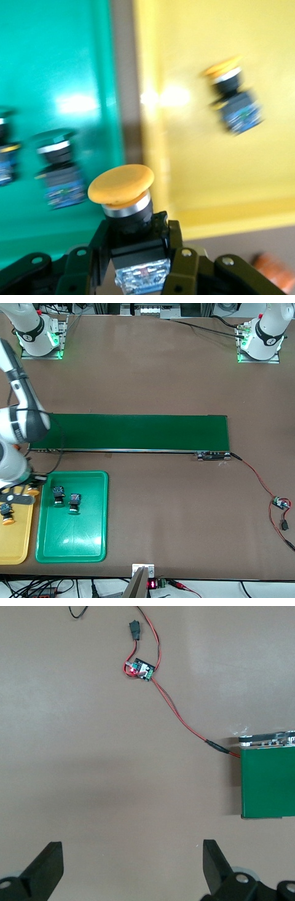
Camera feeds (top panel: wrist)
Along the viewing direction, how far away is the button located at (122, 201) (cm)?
Approx. 13.3 cm.
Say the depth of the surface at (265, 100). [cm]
Approx. 28.2 cm.
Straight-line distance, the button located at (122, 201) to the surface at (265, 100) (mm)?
Approx. 233 mm.
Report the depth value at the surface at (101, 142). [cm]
Approx. 26.8 cm.
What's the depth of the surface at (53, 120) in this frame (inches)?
Approx. 10.3 in.
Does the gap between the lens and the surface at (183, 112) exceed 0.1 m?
Yes.
